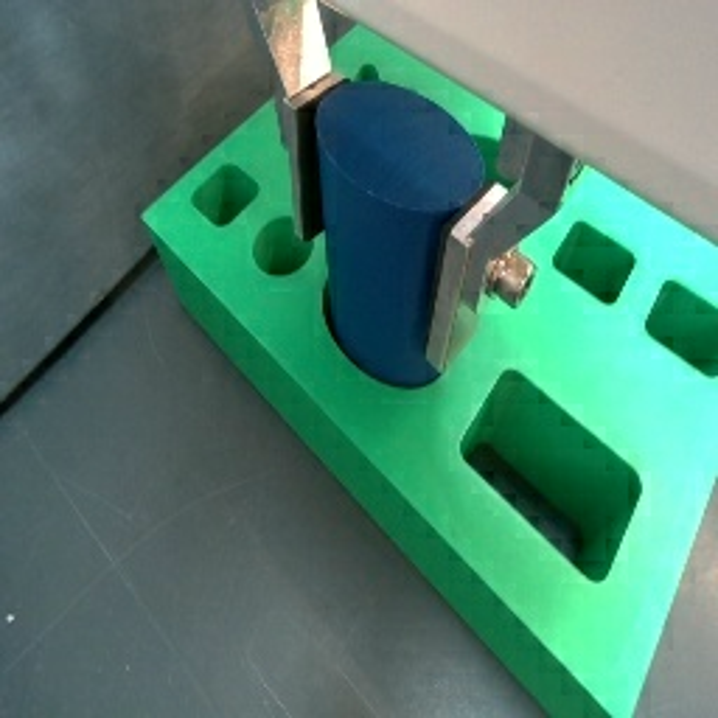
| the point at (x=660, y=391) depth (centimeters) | 16 |
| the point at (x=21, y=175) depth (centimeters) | 22 |
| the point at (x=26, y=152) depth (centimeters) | 22 |
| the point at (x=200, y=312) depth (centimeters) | 21 |
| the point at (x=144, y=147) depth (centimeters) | 25 |
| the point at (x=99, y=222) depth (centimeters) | 24 |
